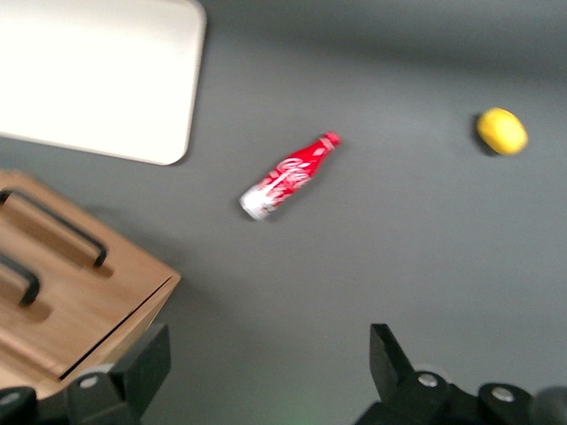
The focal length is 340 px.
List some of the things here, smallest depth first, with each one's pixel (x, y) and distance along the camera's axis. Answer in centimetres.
- wooden box: [75, 294], 41.1 cm
- yellow lemon: [499, 127], 55.4 cm
- red coca-cola bottle: [291, 173], 56.0 cm
- white tray: [117, 78], 57.4 cm

